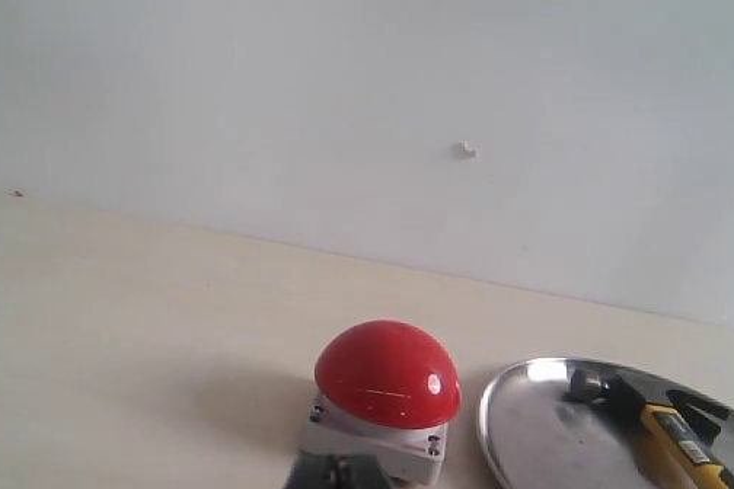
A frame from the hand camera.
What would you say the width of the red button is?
7.5 centimetres.
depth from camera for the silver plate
46.4 centimetres.
